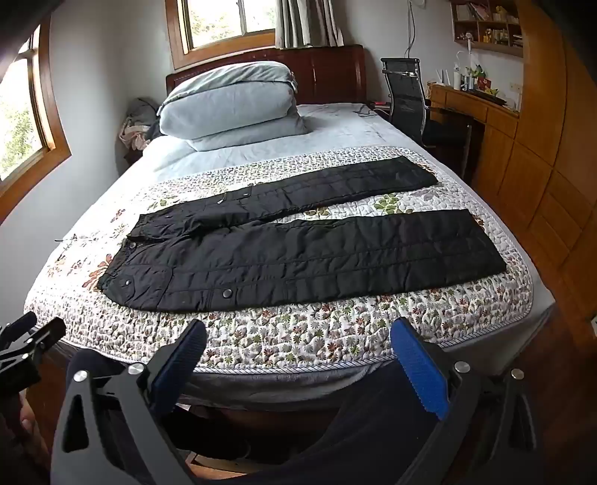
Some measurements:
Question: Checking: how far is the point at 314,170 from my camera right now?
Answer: Approx. 74.7 centimeters

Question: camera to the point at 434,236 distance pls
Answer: Approx. 41.7 centimeters

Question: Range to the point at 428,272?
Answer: Approx. 36.6 centimeters

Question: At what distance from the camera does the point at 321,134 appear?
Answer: Approx. 102.9 centimeters

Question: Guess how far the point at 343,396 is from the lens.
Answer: Approx. 33.7 centimeters

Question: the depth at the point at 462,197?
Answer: Approx. 53.6 centimeters

